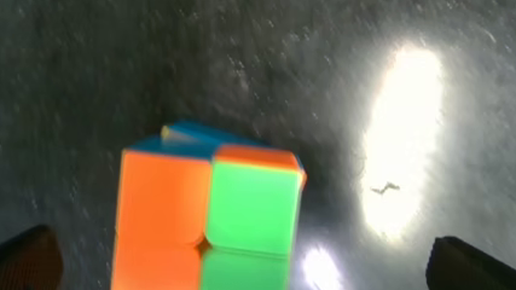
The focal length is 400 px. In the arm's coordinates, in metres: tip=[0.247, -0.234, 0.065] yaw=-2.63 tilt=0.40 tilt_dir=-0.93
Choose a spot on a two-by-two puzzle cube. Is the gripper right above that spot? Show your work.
Two-by-two puzzle cube: pixel (207, 244)
Spot straight below the gripper: (252, 221)
Error right in the image ≈ -0.013 m
Error up in the image ≈ -0.007 m
Image right, in the arm's axes = (cos(yaw), sin(yaw)) = (cos(-2.63), sin(-2.63)) = (-0.872, -0.490)
Image up, in the arm's axes = (-sin(yaw), cos(yaw)) = (0.490, -0.872)
Move = error right · image right + error up · image up = -0.013 · (-0.872, -0.490) + (-0.007) · (0.490, -0.872) = (0.008, 0.012) m
Goal = tip + move = (0.247, -0.234) + (0.008, 0.012) = (0.255, -0.222) m
Length of the move = √(0.008² + 0.012²) = 0.014 m
Lined up (within 0.02 m)? 0.014 < 0.02, so yes
